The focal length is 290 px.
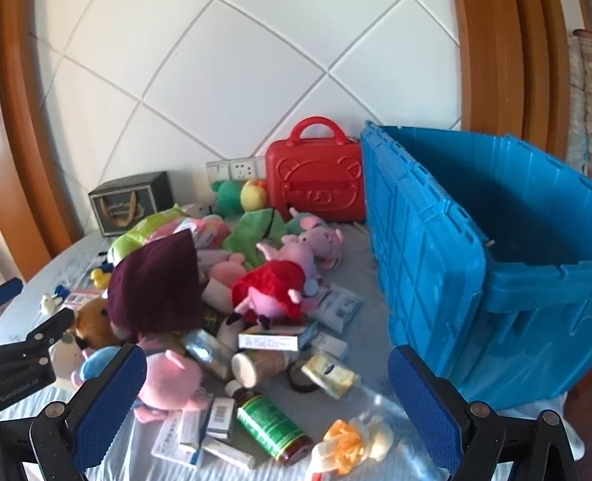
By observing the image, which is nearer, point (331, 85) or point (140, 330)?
point (140, 330)

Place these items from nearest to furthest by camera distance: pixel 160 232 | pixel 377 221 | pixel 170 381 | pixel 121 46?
pixel 170 381 < pixel 377 221 < pixel 160 232 < pixel 121 46

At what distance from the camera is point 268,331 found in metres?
0.40

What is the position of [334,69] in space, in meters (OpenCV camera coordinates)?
(0.125, -0.515, 0.779)

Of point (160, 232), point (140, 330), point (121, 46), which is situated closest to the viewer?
point (140, 330)

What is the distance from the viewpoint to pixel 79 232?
0.99m

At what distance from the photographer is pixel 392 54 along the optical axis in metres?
0.75

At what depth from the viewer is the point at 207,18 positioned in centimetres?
67.8

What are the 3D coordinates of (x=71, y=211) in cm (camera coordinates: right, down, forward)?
(-90.0, -13.5, 93.7)

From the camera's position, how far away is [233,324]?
466 mm

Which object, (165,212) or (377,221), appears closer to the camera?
(377,221)

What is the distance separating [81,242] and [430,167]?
1.17 meters

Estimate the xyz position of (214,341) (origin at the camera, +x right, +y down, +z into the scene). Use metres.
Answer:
(-0.120, 0.150, 0.410)

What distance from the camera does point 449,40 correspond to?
70.5 cm

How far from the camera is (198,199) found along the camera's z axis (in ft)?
3.22

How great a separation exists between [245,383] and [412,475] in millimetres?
267

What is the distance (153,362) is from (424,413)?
358 mm

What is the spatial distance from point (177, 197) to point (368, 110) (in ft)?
2.31

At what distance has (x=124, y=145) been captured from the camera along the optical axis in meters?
0.86

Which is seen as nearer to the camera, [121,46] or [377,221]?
[377,221]

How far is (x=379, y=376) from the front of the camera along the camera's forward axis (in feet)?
1.36

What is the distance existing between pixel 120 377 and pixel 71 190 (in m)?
1.22

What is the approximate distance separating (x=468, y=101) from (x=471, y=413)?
950 mm
